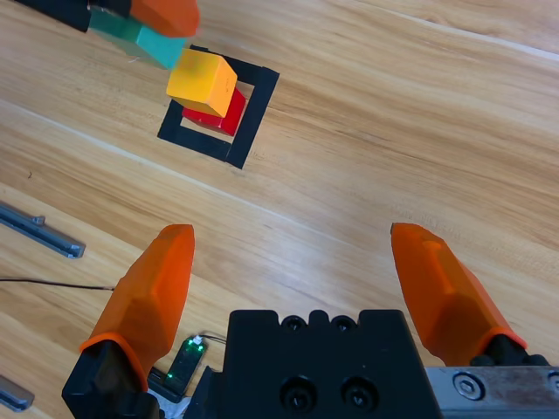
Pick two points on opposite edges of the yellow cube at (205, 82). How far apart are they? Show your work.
Real size ≈ 5.2 cm
Opposite edges: (171, 73), (233, 90)
Apparent size = √((233 - 171)² + (90 - 73)²) = 64 px
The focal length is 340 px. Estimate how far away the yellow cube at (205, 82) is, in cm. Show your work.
Distance = focal length · real size / apparent size = 340 · 5.2 / 64 = 27.6 cm
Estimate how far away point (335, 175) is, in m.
0.329
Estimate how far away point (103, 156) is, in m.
0.378
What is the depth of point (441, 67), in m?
0.310
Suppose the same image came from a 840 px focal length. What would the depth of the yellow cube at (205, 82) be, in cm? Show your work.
Distance = focal length · real size / apparent size = 840 · 5.2 / 64 = 68.2 cm
